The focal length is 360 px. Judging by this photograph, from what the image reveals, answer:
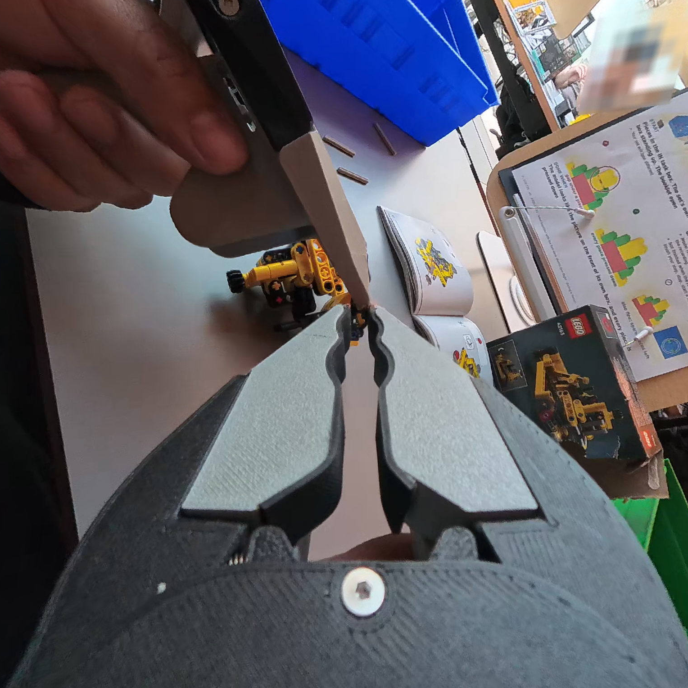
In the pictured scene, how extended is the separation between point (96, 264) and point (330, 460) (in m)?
0.172

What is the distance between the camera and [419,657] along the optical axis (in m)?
0.044

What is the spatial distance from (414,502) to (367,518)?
0.615 ft

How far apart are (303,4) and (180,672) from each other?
42.8 cm

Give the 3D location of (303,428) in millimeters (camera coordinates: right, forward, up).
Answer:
(-9, 81, -19)

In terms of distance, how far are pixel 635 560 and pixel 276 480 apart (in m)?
0.061

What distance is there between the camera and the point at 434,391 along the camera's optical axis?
9.0 cm

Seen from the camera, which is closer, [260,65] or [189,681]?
[189,681]

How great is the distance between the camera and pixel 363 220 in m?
0.344

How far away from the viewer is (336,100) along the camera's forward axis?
38.1 cm

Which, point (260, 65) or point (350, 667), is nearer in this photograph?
point (350, 667)

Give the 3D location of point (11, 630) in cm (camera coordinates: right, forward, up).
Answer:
(-14.4, 16.7, -12.5)

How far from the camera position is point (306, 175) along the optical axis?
0.397 feet

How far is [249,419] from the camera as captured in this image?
8.3cm

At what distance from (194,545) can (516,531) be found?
53 mm

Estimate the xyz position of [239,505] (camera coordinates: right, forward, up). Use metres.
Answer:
(-0.018, 0.066, -0.029)

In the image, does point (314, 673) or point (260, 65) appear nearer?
point (314, 673)

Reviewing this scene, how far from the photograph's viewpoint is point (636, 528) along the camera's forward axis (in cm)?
30.4

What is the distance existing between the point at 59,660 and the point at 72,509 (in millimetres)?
124

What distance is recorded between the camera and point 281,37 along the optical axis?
1.119 ft

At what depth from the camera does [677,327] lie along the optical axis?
379 mm
